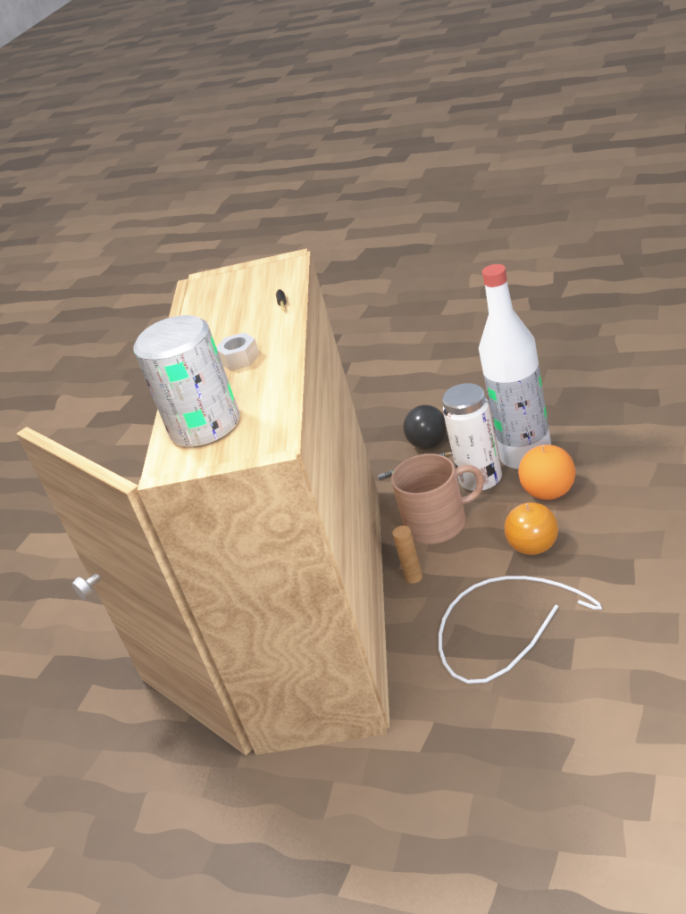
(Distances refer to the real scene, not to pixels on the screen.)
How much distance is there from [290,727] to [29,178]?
2.351 metres

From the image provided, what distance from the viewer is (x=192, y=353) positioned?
1009mm

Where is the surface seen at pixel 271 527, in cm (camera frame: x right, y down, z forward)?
(-7.0, 6.9, 106.1)

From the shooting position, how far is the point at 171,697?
1.348 meters

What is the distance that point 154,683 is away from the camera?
1.369 metres

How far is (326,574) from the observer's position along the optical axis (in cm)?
109.7

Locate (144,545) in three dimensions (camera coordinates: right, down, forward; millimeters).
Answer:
(-197, 88, 1086)

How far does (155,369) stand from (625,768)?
24.69 inches

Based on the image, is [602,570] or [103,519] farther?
[602,570]

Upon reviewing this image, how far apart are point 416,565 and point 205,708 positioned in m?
0.330

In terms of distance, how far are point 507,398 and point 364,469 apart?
21.7 cm

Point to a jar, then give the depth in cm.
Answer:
[472, 434], 147.9 cm

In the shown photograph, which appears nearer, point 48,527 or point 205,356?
point 205,356

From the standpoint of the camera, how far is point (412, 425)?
1.616 meters

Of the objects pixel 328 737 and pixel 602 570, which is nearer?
pixel 328 737

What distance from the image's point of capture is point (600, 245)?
202.5 centimetres

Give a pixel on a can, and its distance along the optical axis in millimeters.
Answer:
[187, 380], 1019 millimeters

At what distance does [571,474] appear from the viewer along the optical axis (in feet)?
4.797

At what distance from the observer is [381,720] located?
1229 millimetres
